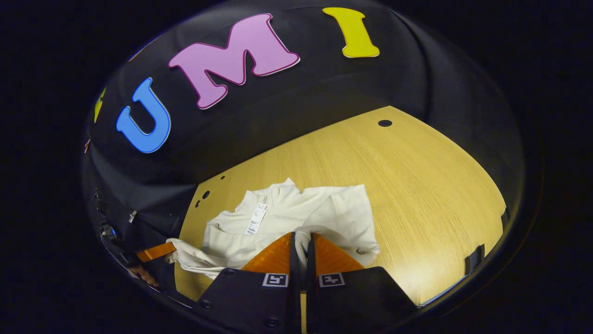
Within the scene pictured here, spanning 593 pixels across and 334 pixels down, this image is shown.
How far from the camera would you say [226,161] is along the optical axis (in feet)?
2.13

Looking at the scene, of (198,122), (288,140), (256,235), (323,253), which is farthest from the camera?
(288,140)

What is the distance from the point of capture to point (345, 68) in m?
0.39

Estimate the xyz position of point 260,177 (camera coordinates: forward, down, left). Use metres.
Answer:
(0.543, 0.030, 0.137)

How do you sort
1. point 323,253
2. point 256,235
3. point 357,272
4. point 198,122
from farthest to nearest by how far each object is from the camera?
point 198,122 > point 256,235 > point 323,253 > point 357,272

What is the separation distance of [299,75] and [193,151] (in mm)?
565

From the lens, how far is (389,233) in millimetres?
227

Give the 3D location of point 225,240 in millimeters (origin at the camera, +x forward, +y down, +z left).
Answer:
(364, 238, 217)

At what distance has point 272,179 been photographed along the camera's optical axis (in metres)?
0.51

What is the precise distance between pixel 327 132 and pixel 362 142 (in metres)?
0.17

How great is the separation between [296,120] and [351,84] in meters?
0.28

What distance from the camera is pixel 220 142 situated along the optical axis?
0.56 m

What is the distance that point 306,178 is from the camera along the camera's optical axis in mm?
445

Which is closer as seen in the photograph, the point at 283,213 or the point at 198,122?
the point at 283,213

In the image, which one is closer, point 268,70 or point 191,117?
point 268,70

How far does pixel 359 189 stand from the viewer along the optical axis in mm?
315

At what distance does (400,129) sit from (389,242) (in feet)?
1.42

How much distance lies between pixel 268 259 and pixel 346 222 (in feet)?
0.75

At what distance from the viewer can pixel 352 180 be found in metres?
0.37

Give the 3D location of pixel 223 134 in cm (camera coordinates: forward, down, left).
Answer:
(53.4, -16.8, 29.9)

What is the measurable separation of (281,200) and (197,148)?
18.58 inches

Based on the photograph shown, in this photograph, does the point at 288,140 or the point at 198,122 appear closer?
the point at 198,122

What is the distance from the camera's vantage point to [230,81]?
1.191ft
